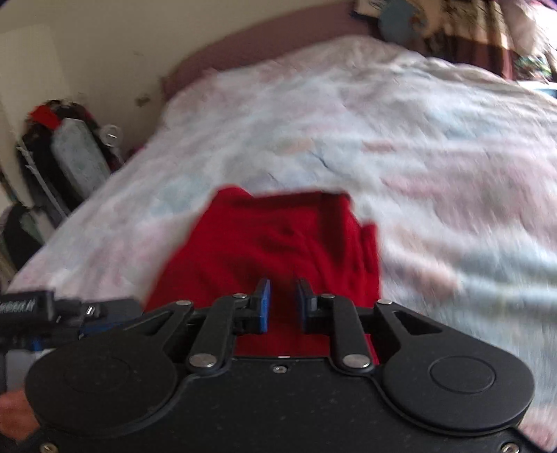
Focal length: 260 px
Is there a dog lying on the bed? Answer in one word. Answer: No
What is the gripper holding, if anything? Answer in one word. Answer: Nothing
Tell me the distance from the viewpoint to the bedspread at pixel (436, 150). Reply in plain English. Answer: The distance between the camera and the bedspread at pixel (436, 150) comes out to 32.4 centimeters.
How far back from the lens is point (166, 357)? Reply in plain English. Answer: Relative to the camera, point (166, 357) sits at a depth of 5.4 centimeters.
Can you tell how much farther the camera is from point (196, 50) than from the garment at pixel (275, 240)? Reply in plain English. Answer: Seen from the camera, point (196, 50) lies further off than the garment at pixel (275, 240) by about 147.5 centimeters.
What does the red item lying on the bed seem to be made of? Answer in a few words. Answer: Soft fabric
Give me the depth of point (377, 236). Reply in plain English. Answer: Point (377, 236) sits 23.7 centimeters from the camera.
